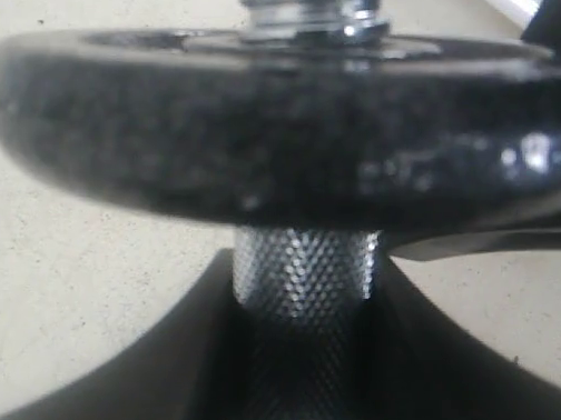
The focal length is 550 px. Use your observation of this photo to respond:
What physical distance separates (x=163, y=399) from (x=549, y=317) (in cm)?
19.8

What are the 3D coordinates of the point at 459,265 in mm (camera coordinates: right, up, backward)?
(74, -23, -228)

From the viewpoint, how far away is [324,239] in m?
0.09

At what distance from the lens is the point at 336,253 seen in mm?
90

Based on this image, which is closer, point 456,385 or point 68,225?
point 456,385

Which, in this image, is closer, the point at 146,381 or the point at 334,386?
the point at 146,381

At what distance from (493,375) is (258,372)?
40mm

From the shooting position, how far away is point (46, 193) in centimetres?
23.6

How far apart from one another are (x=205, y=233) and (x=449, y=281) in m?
0.10

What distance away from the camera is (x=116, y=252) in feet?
0.75

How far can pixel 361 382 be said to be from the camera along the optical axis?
99mm

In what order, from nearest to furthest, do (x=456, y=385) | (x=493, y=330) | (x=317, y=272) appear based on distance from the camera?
(x=456, y=385) < (x=317, y=272) < (x=493, y=330)

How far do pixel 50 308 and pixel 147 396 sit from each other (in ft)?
0.58

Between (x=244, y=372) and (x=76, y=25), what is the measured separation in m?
0.21

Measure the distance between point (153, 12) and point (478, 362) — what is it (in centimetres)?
23.2

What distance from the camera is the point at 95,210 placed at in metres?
0.23

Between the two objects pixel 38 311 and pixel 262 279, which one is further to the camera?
pixel 38 311

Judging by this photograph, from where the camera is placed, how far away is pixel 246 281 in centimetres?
9.5

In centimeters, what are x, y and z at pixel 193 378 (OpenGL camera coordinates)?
(-1.1, -2.1, -7.1)

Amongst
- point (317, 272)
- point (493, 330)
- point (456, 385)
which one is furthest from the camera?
point (493, 330)

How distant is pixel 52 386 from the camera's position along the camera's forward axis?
21.8cm

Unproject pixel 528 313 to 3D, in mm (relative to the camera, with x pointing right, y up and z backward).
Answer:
(100, -42, -222)

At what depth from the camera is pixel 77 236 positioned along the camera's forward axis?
0.759 feet
